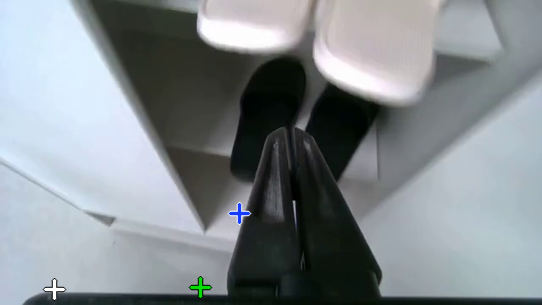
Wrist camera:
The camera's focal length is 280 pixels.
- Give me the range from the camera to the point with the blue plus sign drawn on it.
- Estimated at 604 mm.
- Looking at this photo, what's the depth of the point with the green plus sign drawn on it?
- About 644 mm from the camera.
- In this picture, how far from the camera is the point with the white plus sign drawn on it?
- It's roughly 635 mm from the lens.
